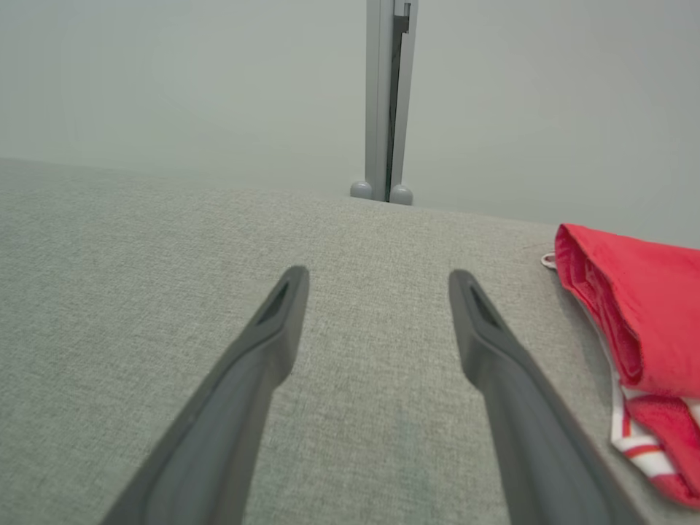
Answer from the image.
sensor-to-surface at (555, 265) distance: 234 millimetres
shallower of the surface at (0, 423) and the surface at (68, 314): the surface at (0, 423)
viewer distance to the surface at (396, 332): 188 millimetres
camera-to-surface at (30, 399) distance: 161 millimetres
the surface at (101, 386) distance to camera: 165 millimetres
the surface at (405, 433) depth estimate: 146 millimetres
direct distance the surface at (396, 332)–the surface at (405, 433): 54 millimetres
